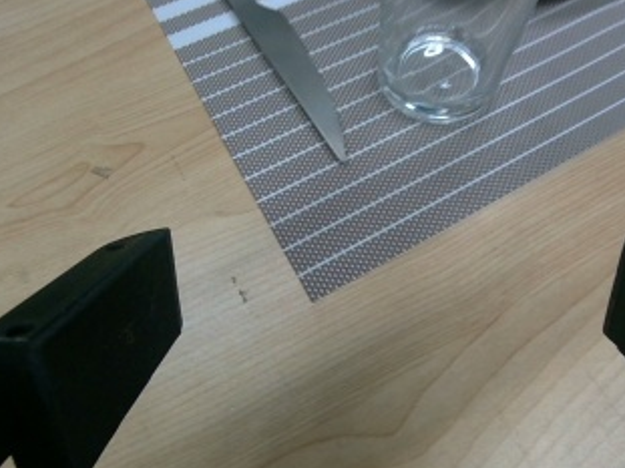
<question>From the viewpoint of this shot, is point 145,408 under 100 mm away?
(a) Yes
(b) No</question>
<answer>(b) No</answer>
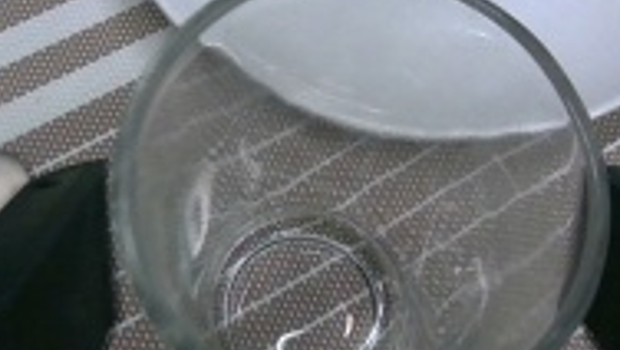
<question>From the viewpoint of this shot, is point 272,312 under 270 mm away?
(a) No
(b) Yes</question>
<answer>(b) Yes</answer>
